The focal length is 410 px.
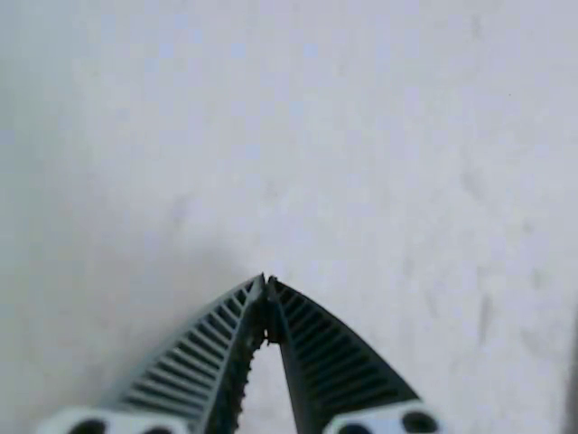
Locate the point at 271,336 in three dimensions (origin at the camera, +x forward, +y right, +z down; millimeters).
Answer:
(115, -5, 33)

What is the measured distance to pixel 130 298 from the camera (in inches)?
5.31

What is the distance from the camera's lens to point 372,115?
15.8 centimetres

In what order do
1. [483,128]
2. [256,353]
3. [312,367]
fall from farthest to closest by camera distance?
[483,128]
[256,353]
[312,367]

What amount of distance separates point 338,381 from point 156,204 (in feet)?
0.290

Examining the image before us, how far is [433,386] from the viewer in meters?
0.139

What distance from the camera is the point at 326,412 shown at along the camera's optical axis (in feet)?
0.263

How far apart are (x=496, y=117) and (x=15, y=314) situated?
18.7 cm

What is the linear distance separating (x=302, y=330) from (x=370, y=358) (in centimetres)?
1.9

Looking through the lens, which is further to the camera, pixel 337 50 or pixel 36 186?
pixel 337 50

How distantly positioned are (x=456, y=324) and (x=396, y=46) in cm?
11.0

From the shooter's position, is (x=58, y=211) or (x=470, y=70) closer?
(x=58, y=211)

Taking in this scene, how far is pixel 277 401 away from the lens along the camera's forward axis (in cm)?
13.3

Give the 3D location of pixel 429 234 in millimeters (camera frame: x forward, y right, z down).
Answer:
(150, 51, 6)

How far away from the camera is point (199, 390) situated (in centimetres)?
8.4

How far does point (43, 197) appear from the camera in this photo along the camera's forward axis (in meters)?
0.139

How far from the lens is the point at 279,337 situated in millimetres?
108
